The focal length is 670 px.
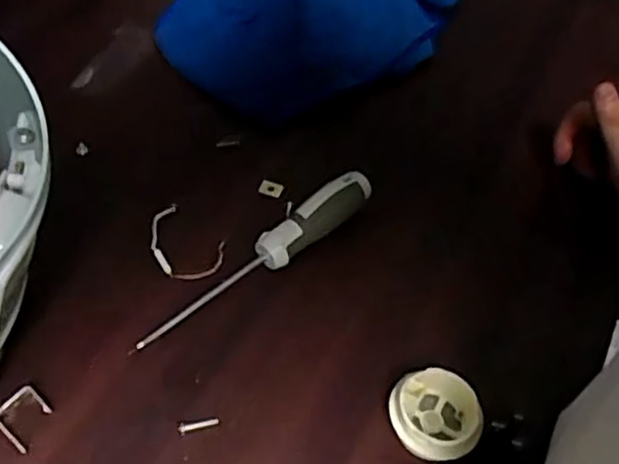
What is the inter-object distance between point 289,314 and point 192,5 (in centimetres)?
29.2

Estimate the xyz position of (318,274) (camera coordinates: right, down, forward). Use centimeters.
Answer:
(0.5, 2.7, 42.6)

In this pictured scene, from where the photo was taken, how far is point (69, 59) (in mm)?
599

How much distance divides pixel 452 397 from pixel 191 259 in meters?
0.174

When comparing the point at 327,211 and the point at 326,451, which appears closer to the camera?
the point at 326,451

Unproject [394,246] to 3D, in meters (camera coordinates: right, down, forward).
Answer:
(0.056, 0.009, 0.453)

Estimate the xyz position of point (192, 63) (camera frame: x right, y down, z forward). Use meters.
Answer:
(-0.096, -0.138, 0.538)

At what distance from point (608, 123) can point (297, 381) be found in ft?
0.844

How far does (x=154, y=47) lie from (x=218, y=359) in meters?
0.295

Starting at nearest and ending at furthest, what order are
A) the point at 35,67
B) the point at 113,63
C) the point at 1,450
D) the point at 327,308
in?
1. the point at 1,450
2. the point at 327,308
3. the point at 113,63
4. the point at 35,67

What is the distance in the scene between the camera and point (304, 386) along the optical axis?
15.09 inches

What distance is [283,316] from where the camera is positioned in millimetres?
406

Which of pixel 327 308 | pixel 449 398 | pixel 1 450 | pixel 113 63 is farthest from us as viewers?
pixel 113 63

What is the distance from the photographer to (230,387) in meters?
0.375

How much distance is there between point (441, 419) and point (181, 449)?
0.454 feet

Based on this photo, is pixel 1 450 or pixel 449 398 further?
pixel 449 398

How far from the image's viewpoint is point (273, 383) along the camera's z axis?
1.253 feet

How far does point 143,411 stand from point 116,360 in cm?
3.4

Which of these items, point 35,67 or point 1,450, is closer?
point 1,450

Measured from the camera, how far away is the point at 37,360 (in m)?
0.365

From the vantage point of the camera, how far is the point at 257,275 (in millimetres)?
412

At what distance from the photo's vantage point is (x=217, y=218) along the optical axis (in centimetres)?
44.2

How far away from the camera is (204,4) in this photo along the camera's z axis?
55.1 centimetres
